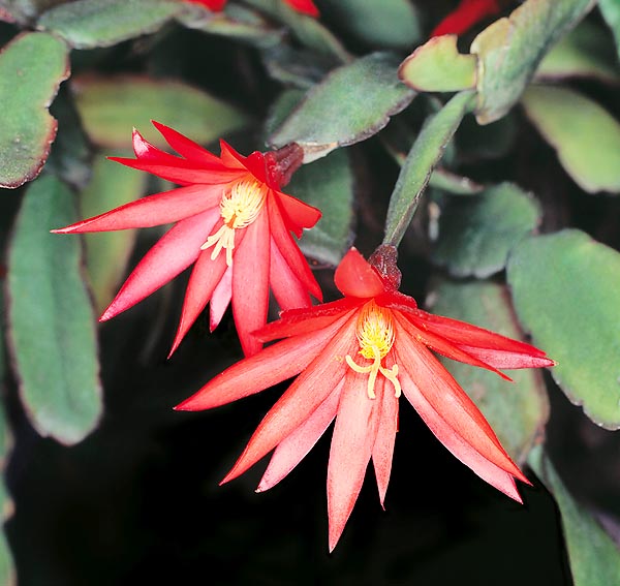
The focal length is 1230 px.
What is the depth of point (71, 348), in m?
0.227
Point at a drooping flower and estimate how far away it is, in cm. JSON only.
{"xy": [366, 387], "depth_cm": 19.0}
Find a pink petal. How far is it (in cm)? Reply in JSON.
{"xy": [350, 450], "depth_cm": 18.7}
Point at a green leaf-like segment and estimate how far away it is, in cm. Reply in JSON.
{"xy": [52, 318], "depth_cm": 22.7}
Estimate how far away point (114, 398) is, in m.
0.245
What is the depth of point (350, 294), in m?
0.172
